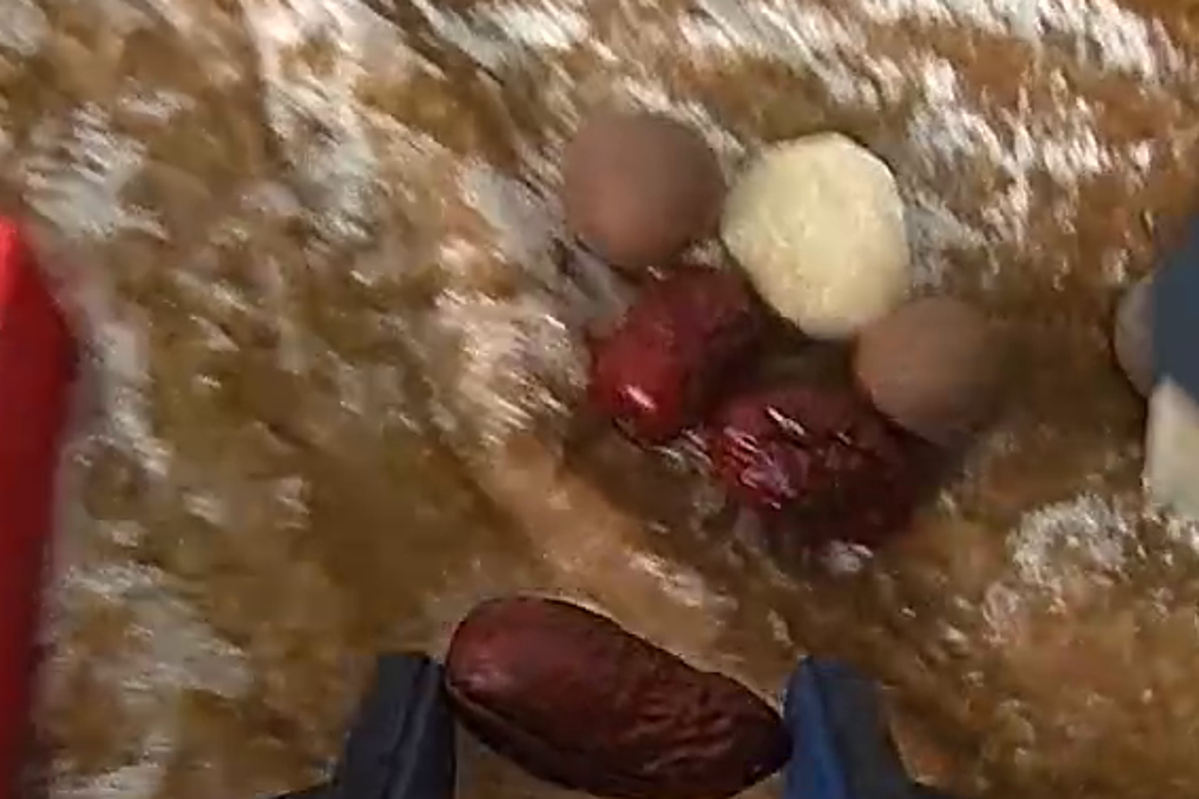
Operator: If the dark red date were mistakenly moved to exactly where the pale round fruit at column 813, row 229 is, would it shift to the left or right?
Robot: right
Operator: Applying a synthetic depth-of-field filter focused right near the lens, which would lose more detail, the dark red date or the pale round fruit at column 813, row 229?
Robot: the pale round fruit
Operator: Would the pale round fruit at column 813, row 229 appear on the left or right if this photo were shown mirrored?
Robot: left
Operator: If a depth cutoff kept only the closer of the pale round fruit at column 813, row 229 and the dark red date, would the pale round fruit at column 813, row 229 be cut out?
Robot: yes
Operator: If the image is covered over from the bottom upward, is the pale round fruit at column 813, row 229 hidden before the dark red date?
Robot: no
